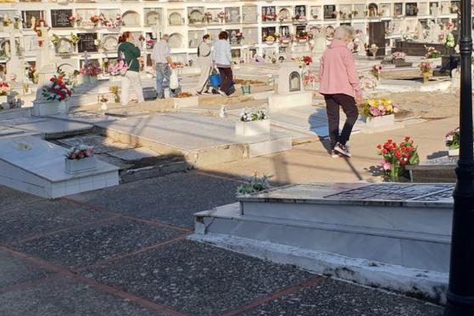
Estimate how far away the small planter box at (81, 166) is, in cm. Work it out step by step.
Opposite edges: (64, 167), (98, 164)
Real size ≈ 42.1 cm
Size in the image = √((98 - 64)² + (167 - 164)²) = 34 px
Focal length ≈ 770 px
Distance from the camera = focal length × real size / size in the image = 770 × 42.1 / 34 = 953.4 cm
